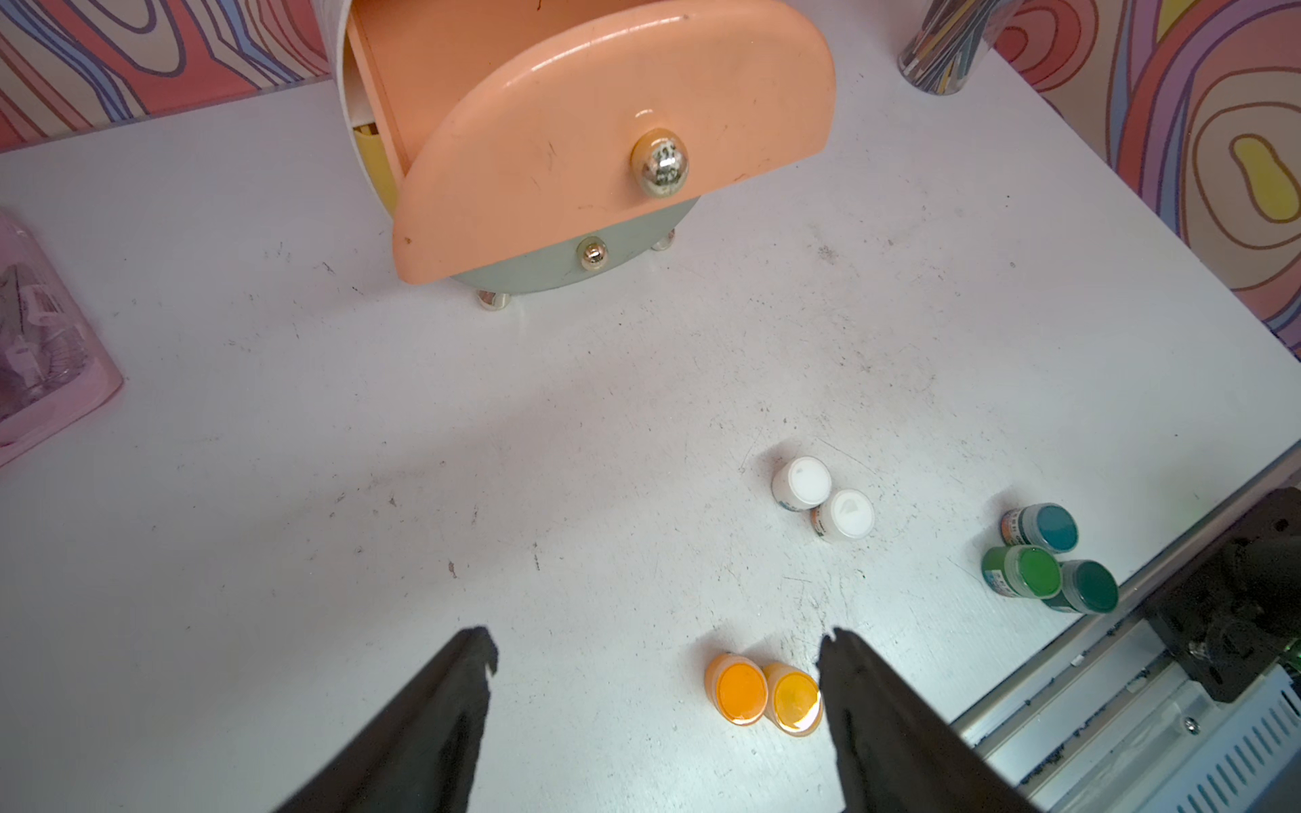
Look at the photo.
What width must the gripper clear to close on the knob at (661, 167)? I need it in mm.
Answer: About 21 millimetres.
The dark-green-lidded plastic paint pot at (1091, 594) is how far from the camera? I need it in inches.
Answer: About 12.3 inches.
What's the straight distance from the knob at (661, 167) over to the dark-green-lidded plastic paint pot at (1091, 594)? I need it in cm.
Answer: About 38.9 centimetres.
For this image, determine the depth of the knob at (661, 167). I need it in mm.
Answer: About 171 millimetres.
